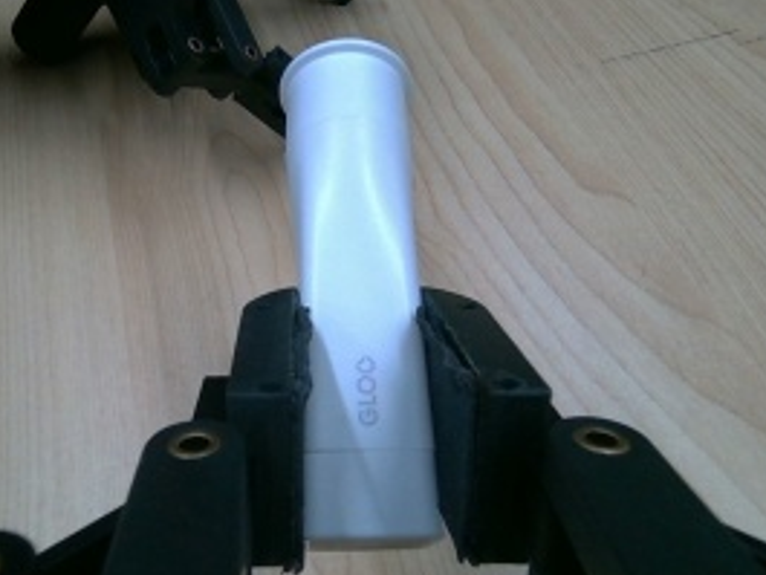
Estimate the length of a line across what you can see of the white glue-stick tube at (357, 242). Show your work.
Real span ≈ 7.2 cm
Opposite edges: (346, 40), (374, 548)
Span in pixels = √((374 - 346)² + (548 - 40)²) = 509 px
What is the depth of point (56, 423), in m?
0.179
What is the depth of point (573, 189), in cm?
21.9
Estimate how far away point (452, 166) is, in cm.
22.8
